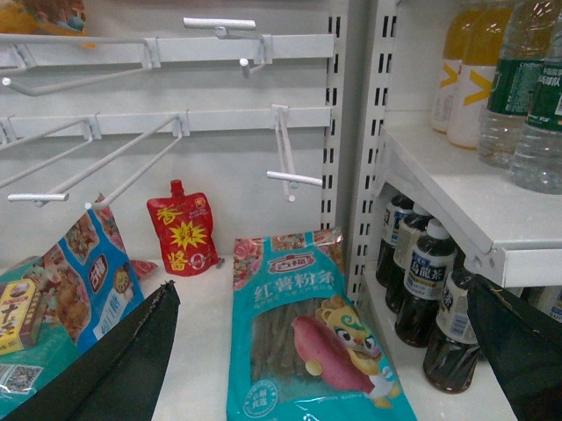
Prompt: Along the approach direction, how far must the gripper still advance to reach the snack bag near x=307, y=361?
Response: 191 mm.

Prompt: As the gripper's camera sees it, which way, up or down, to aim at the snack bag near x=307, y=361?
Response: Down.

